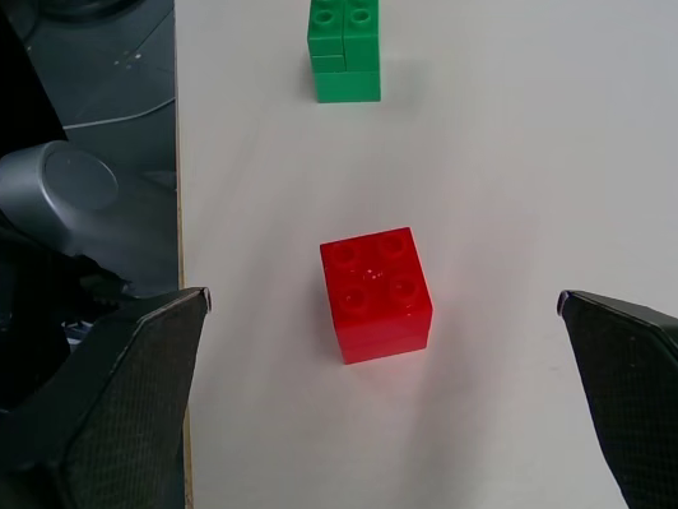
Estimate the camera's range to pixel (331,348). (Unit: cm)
about 18.3 centimetres

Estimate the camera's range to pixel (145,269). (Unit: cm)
about 43.0 centimetres

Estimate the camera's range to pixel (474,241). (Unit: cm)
about 20.1 centimetres

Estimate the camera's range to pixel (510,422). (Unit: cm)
about 16.4 centimetres

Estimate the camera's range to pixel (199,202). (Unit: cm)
about 22.4 centimetres

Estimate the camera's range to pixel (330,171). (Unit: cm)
about 22.7 centimetres

